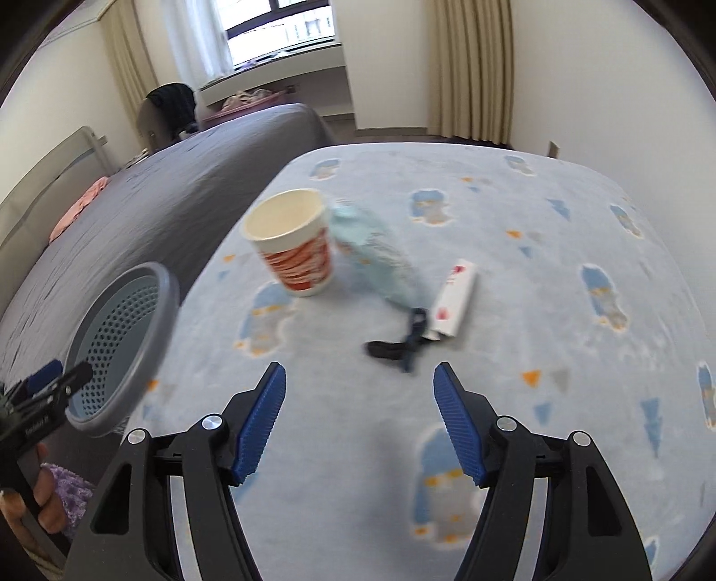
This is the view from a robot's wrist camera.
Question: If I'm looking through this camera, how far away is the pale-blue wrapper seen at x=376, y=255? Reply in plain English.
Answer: The pale-blue wrapper seen at x=376, y=255 sits 18.6 centimeters from the camera.

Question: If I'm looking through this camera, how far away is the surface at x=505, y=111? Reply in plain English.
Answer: The surface at x=505, y=111 sits 118.6 centimeters from the camera.

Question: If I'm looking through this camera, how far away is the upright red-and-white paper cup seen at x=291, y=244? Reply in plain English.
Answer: The upright red-and-white paper cup seen at x=291, y=244 sits 19.7 centimeters from the camera.

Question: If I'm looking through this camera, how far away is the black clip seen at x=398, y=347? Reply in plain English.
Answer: The black clip seen at x=398, y=347 sits 19.9 centimeters from the camera.

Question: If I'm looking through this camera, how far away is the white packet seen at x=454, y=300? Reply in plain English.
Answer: The white packet seen at x=454, y=300 sits 20.6 centimeters from the camera.

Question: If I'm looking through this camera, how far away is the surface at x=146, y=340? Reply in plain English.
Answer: The surface at x=146, y=340 sits 22.0 centimeters from the camera.

